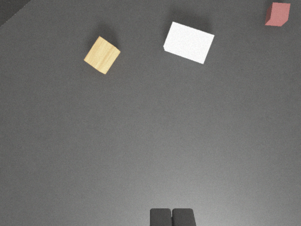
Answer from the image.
<question>How far apart are the fingertips and the block at <188, 42>?</question>
<answer>Around 28.1 cm.</answer>
